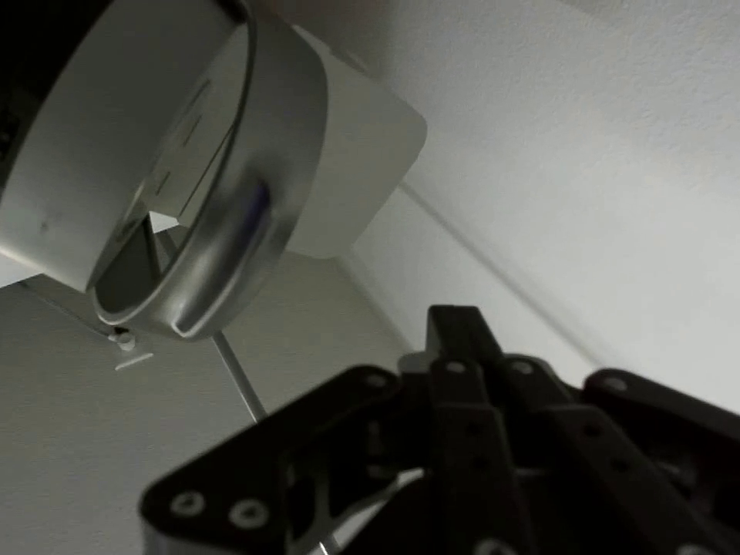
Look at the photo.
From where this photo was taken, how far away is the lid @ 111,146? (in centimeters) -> It's 13.6 cm away.
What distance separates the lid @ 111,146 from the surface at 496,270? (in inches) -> Somewhere around 24.0 in.
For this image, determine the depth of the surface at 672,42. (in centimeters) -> Looks like 42.0 cm.
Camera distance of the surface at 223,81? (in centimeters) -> I'd say 24.3 cm.
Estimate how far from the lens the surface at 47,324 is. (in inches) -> 39.5 in from the camera.
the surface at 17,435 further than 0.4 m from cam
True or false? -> True
